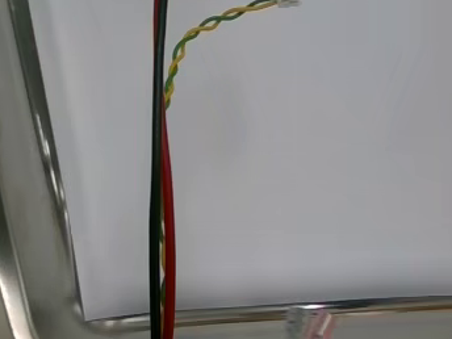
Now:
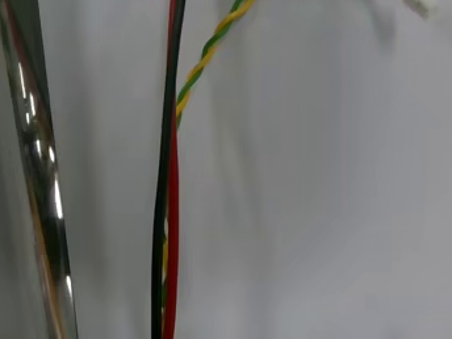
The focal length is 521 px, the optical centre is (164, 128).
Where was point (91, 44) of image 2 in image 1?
[55, 25]
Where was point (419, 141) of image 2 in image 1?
[222, 58]
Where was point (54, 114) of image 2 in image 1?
[40, 64]
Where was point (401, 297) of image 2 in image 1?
[231, 147]
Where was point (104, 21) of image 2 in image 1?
[60, 13]
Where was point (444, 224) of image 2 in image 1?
[244, 102]
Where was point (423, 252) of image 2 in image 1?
[237, 119]
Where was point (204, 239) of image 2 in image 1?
[123, 125]
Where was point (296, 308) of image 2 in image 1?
[176, 160]
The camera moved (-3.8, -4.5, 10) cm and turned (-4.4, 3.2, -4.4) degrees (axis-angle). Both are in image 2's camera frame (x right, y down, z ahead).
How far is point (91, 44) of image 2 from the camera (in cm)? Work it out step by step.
In image 1: (55, 25)
Lens distortion: small
Without the rotation = (55, 25) rotated by (4.4, -3.2, 4.4) degrees = (32, -28)
Shift in y = -28 - 44 = -72 px
Pixels from centre = -28 - 128 = -156 px
Depth = (focal length × move down - pixels from centre × move ahead) / shift = (521 × (-4.5) - (-156) × 10) / (-72) = (-2344.5 - (-1560)) / (-72) = -784.5 / (-72) = 10.9 cm
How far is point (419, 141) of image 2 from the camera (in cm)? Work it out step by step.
In image 1: (222, 58)
Lens distortion: small
Without the rotation = (222, 58) rotated by (4.4, -3.2, 4.4) degrees = (200, 21)
Shift in x = 200 - 419 = -219 px
Pixels from centre = 200 - 164 = 36 px
Depth = (focal length × move right - pixels from centre × move ahead) / shift = (521 × (-3.8) - 36 × 10) / (-219) = (-1979.8 - 360) / (-219) = -2339.8 / (-219) = 10.7 cm
